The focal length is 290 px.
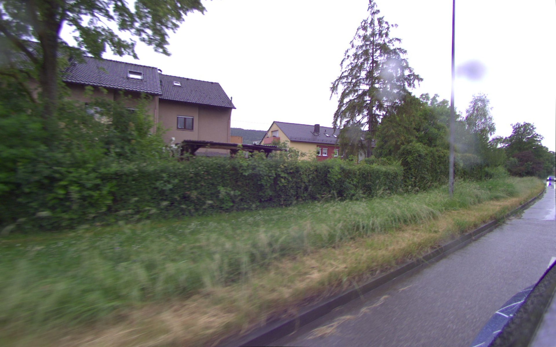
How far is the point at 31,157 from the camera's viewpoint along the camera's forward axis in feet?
17.0

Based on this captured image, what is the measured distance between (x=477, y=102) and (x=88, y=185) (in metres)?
38.0

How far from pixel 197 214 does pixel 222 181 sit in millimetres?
1127

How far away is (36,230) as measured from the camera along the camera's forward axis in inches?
216

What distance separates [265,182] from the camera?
8.86 m

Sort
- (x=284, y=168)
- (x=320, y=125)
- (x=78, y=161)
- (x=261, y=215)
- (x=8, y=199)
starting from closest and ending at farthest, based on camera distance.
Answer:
(x=8, y=199) → (x=78, y=161) → (x=261, y=215) → (x=284, y=168) → (x=320, y=125)

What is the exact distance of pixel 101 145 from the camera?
7105mm

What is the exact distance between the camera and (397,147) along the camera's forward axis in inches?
790

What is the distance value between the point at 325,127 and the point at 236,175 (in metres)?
43.3

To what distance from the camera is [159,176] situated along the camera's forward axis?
691 cm

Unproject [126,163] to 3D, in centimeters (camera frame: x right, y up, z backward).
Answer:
(-348, 15, -678)

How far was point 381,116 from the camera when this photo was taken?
21.8 meters

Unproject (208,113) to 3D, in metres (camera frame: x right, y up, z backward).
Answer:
(-5.48, 4.59, -24.13)

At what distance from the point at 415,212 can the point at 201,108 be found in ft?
65.7

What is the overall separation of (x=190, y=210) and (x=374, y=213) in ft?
15.2

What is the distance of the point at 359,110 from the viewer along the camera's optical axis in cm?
2038

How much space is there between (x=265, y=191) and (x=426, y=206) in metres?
4.51

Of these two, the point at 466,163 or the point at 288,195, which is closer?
the point at 288,195

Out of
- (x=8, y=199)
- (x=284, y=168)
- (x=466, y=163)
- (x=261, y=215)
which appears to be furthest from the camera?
(x=466, y=163)

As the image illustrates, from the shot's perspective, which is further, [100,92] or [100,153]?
[100,92]

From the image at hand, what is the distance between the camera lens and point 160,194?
7.00m

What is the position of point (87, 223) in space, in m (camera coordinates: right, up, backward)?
(-3.93, -1.08, -6.04)
